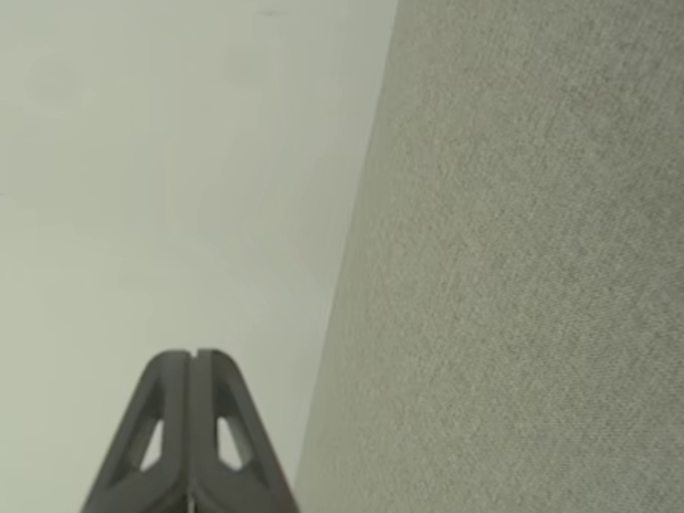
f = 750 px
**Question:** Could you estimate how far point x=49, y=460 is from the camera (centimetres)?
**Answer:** Close to 67.5 cm.

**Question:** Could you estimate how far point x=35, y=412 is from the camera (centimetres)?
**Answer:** Close to 64.7 cm.

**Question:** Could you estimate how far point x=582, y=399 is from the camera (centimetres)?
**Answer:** Close to 20.9 cm.

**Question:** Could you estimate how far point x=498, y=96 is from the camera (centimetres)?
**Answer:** Close to 27.0 cm.

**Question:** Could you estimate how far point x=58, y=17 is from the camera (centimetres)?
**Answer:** Close to 50.0 cm.

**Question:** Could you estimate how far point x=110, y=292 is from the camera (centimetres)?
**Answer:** Close to 62.1 cm.

